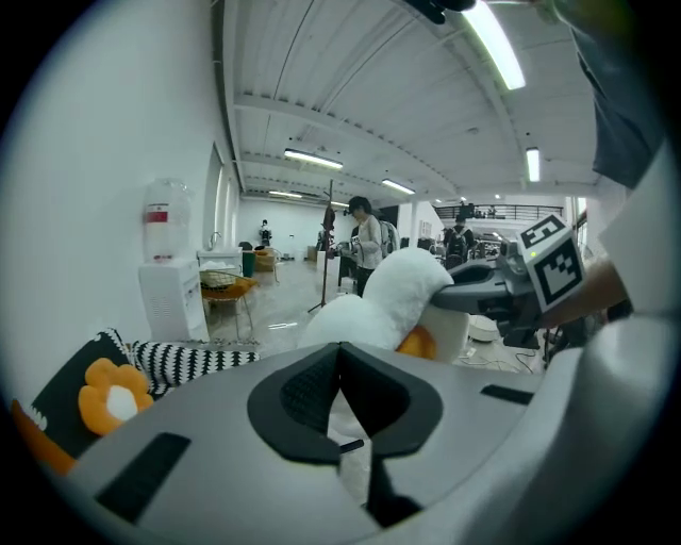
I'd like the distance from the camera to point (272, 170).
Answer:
3846 mm
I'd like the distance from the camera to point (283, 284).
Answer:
3269 mm
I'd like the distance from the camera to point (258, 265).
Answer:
3944 mm
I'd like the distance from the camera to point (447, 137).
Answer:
1915 mm
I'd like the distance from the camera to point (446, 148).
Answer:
2221 mm
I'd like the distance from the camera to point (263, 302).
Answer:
2281 mm
